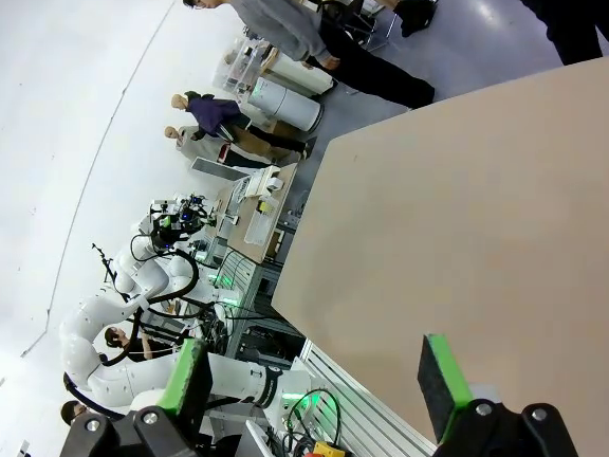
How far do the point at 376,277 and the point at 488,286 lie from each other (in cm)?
28.9

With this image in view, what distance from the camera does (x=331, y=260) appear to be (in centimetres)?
96.8

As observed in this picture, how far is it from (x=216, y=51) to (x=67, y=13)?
181.1cm

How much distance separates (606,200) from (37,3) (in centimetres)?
491.8

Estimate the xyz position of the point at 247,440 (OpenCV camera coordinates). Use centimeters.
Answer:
(-20.7, 77.7, 124.5)

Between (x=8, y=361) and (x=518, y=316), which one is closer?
(x=518, y=316)

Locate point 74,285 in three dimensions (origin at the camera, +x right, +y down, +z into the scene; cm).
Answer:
(-248.4, 59.1, 358.5)

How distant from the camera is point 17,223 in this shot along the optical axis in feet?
10.769

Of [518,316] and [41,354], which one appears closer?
[518,316]

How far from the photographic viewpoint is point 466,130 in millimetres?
649

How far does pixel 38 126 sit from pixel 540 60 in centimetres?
434.6

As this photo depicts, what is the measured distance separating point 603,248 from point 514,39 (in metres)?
2.044

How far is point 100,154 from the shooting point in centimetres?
353.8

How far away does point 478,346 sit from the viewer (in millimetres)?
468

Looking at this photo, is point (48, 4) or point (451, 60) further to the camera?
point (48, 4)

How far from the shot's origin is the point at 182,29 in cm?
364.5

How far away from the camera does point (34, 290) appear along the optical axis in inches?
134.33

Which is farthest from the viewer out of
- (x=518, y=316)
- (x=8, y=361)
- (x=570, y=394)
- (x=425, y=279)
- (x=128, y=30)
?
(x=128, y=30)

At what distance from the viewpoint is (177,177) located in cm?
385.1

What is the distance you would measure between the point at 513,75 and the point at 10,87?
14.879 ft

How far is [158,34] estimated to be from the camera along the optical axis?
140.33 inches

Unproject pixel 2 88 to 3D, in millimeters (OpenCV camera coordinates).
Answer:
(-3248, -1556, 3005)

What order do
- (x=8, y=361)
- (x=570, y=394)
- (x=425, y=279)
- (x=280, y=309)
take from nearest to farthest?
(x=570, y=394) → (x=425, y=279) → (x=280, y=309) → (x=8, y=361)
